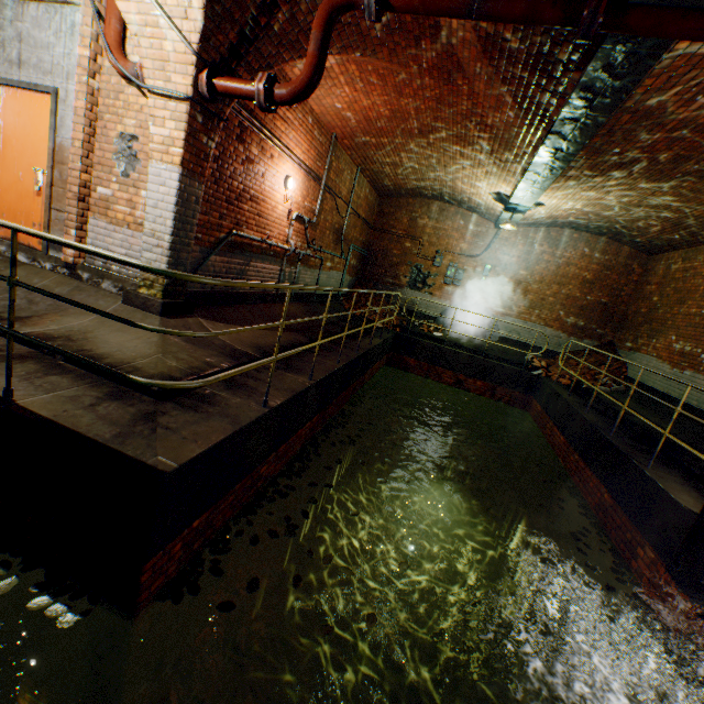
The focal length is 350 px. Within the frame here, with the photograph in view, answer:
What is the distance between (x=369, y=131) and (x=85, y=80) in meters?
5.35

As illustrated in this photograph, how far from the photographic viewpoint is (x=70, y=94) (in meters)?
4.68

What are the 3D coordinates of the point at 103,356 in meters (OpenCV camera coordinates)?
(-2.56, 0.05, 3.63)

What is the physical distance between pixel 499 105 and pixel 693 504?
20.0 ft

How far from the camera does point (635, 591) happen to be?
4.47 metres

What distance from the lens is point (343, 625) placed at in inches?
270

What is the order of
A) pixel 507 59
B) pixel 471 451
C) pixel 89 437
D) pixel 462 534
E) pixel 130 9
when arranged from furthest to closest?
pixel 471 451 → pixel 462 534 → pixel 507 59 → pixel 130 9 → pixel 89 437

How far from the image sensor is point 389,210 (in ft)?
44.3

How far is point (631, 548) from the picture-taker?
15.6ft

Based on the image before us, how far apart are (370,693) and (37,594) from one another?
222 inches

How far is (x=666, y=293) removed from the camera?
9.88m

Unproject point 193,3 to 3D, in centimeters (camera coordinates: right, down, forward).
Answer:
(-160, -351, 354)

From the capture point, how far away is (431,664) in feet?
21.7

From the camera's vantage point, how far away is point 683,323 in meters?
8.74

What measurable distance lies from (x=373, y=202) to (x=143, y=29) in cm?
976

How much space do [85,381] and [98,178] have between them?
10.7ft

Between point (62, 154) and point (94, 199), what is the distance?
0.71 metres

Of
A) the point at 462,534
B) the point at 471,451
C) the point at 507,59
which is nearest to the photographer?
the point at 507,59

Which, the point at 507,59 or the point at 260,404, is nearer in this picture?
the point at 260,404

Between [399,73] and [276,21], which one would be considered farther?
[399,73]

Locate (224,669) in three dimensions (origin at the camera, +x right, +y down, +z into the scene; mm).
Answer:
(-1822, 4550, 5047)

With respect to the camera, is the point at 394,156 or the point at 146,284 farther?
the point at 394,156

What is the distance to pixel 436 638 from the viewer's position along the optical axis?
23.3 feet
